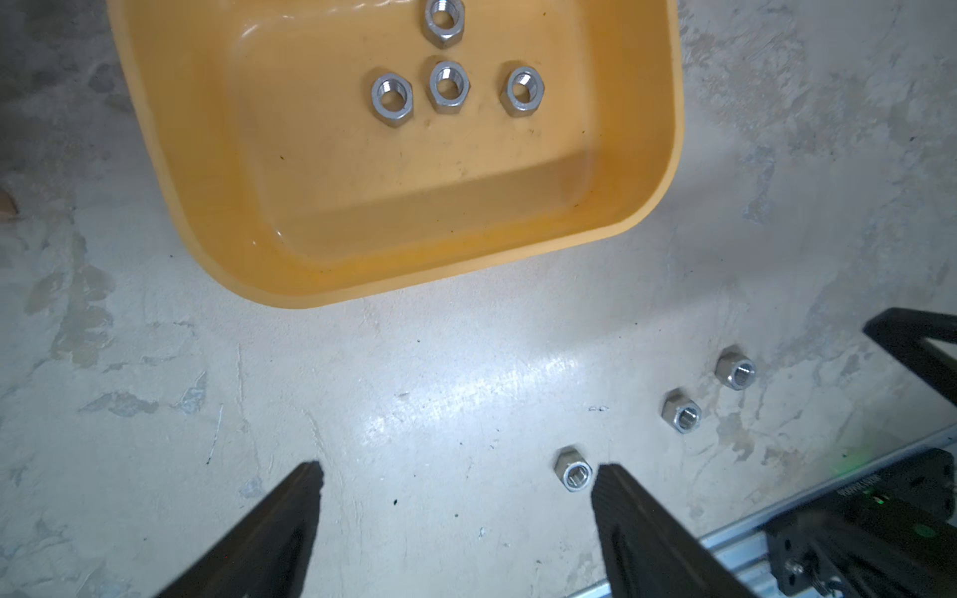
(1) Give the lateral move that would center the gripper on the nut seen at (683,412). Measure in metres. Roughly is fine. Number only. Count right as positive.
Solution: +0.17
(2) In the direction the gripper is pointing, how far off is the nut seen at (683,412)? Measure in metres. Roughly is fine. Number only.
Solution: 0.14
